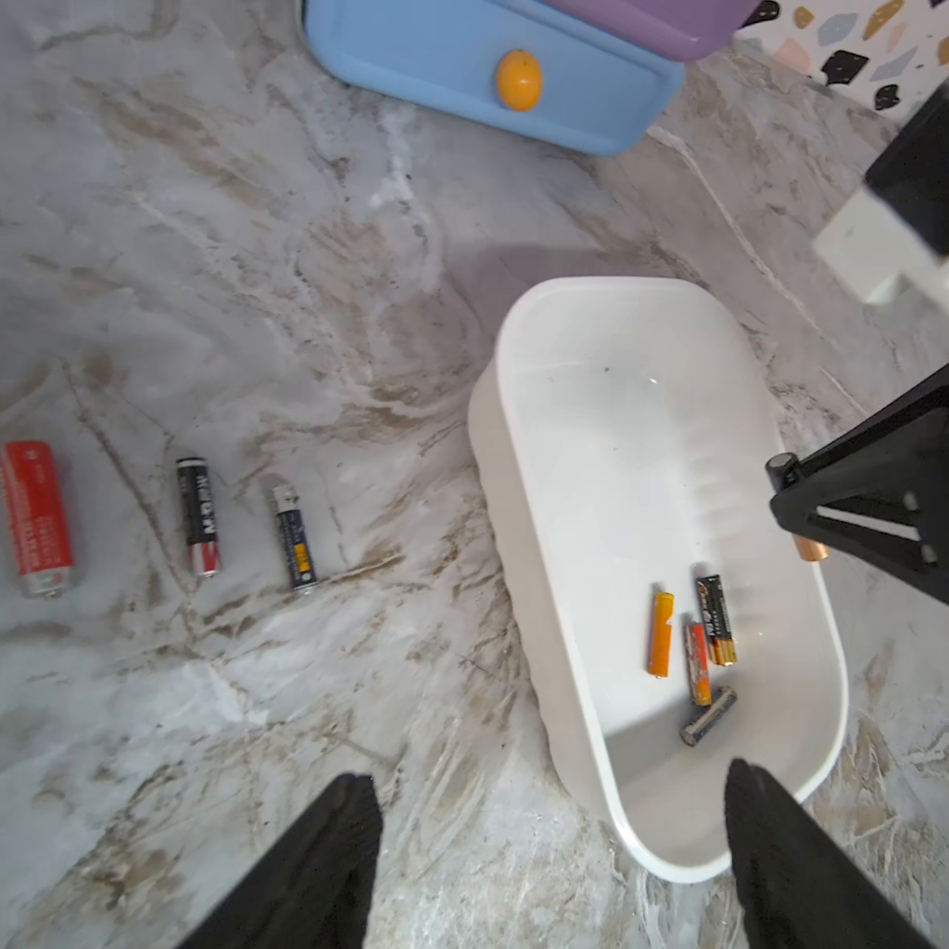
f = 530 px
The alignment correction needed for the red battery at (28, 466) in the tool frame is 172 mm to the left and 17 mm up.
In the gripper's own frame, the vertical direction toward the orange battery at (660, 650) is down.
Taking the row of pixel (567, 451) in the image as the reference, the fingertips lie below it.
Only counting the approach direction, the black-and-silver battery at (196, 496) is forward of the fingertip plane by 115 mm.
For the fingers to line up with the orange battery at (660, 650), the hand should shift 59 mm to the right.
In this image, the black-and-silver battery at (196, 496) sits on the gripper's left.
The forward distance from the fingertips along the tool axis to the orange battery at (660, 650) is 164 mm.
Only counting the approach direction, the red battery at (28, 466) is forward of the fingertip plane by 97 mm.
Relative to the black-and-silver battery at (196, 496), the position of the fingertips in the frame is lower.
